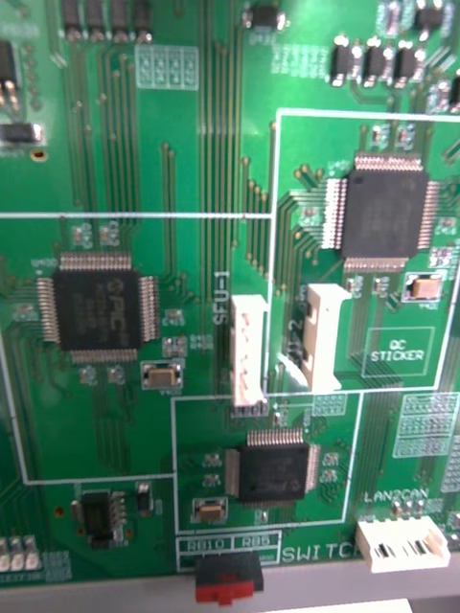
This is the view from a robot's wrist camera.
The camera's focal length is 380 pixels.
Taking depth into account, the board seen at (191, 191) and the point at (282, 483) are 0.042 metres apart.
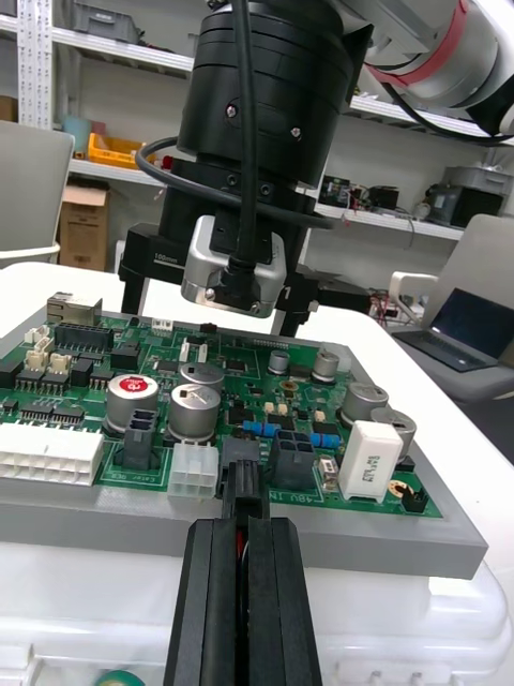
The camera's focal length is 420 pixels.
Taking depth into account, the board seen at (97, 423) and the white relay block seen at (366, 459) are 0.097 metres apart.
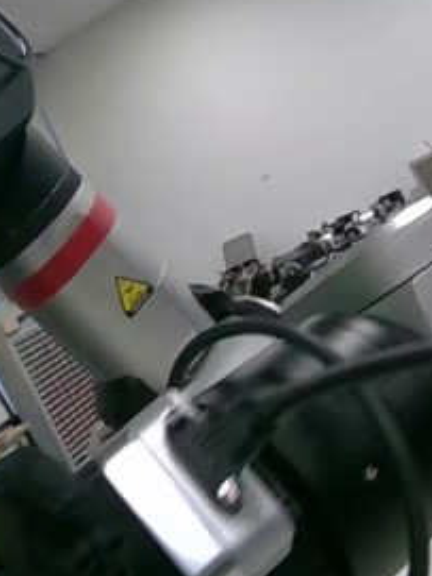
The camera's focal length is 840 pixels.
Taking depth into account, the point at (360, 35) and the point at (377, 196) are 0.942 metres apart.
